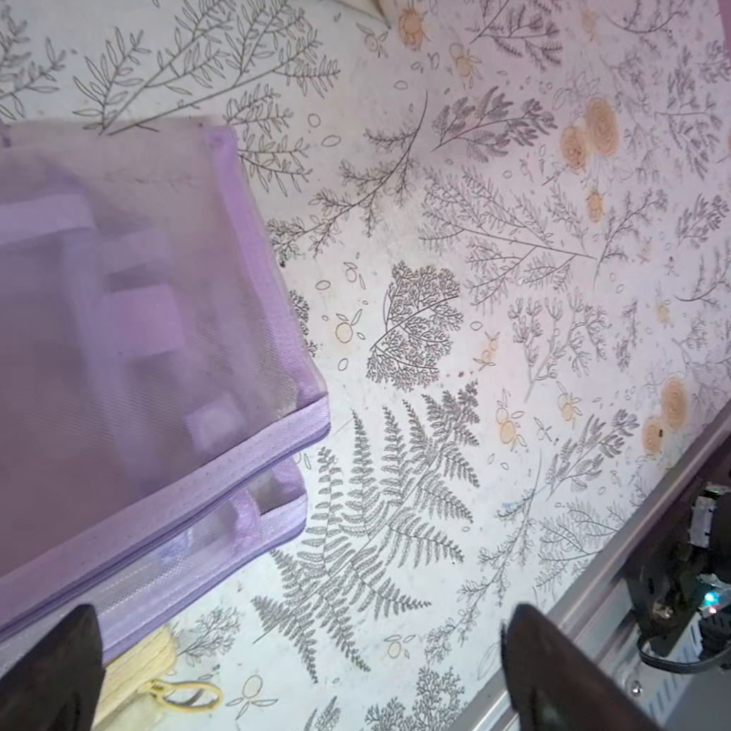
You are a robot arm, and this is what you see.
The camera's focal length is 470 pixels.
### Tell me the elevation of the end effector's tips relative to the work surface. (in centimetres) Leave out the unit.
9.7

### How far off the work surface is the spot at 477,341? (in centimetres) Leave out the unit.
0.0

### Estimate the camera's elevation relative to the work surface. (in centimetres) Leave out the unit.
18.2

